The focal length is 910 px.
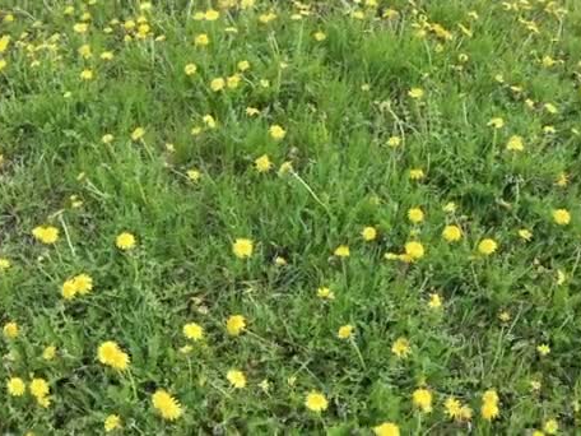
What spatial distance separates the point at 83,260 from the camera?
318cm

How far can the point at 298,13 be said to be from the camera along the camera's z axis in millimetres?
4234

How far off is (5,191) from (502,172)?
190 centimetres

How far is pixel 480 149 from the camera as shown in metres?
3.58

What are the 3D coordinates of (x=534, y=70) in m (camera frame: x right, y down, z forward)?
(1.10, -0.66, 4.08)

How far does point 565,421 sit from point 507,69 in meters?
1.75

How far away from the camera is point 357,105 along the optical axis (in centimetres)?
381

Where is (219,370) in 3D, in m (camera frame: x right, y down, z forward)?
(-0.23, 0.49, 2.91)

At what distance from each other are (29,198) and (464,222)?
165 centimetres

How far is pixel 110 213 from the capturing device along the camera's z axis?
3.34 meters

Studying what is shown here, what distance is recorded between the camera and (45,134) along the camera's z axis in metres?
3.70

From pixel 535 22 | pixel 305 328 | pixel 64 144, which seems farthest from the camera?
pixel 535 22

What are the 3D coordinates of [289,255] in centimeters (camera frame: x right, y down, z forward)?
(0, 14, 327)

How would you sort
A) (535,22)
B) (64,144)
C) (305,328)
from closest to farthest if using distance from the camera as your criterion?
1. (305,328)
2. (64,144)
3. (535,22)

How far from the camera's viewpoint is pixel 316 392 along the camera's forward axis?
113 inches

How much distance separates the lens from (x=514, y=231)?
3322 millimetres

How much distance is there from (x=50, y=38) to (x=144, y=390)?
1962mm

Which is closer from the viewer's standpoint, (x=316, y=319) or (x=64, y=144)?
(x=316, y=319)

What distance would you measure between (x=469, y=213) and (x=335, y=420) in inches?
40.3

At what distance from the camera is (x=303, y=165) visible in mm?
3550

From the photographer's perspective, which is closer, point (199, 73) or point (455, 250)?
point (455, 250)

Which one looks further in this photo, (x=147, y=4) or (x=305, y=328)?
(x=147, y=4)

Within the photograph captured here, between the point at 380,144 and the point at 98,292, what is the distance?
4.13ft
